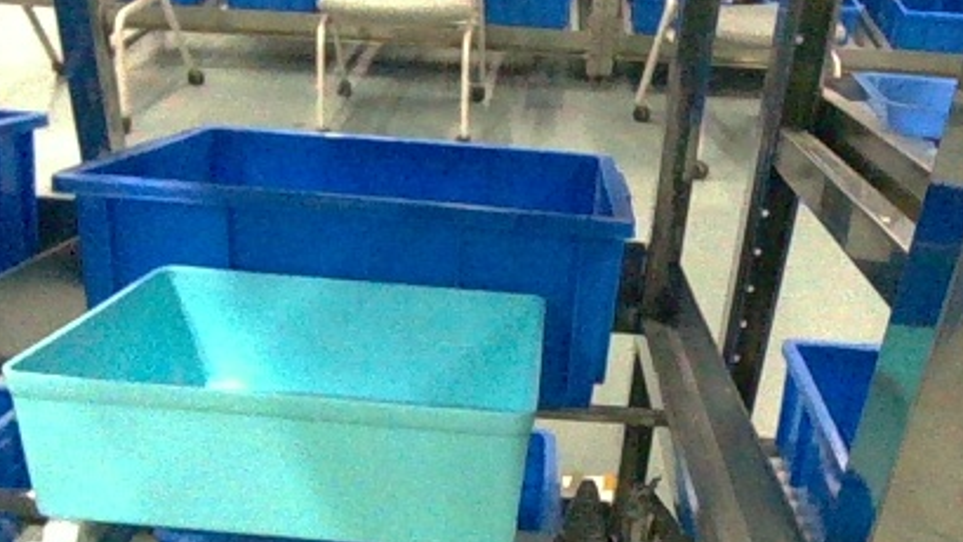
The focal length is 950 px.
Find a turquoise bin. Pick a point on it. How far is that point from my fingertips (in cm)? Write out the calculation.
Where the fingertips would meet: pixel (614, 503), depth ≈ 10.1 cm
Turquoise bin: pixel (168, 441), depth ≈ 57.9 cm
Ahead = object depth - fingertip depth = 57.9 - 10.1 = 47.8 cm
Right of the fingertips ≈ -23.1 cm
Down from the fingertips ≈ 7.1 cm
Total distance = √(ahead² + right² + down²) = √(47.8² + (-23.1)² + 7.1²) = 53.6 cm
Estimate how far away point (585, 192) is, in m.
1.136
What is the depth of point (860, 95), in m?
1.054
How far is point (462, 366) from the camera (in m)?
0.810
